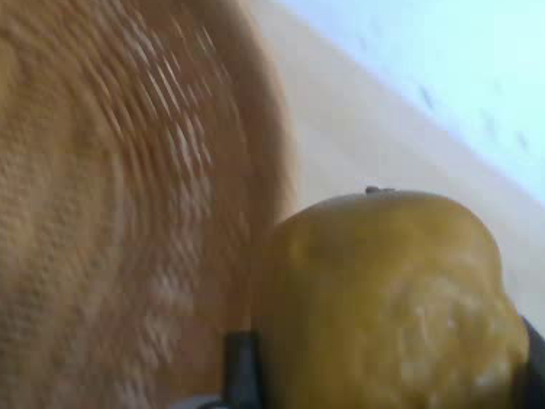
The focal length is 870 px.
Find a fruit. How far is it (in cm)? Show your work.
Position in the image: (390, 340)
Endpoints: (261, 348), (528, 348)
Apparent size = 528 - 261 = 267 px
Physical size ~ 4.8 cm
Distance = focal length * physical size / apparent size = 870 * 4.8 / 267 = 15.6 cm
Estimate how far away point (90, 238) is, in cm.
34.9
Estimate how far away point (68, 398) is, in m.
0.33
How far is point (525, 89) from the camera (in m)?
0.45
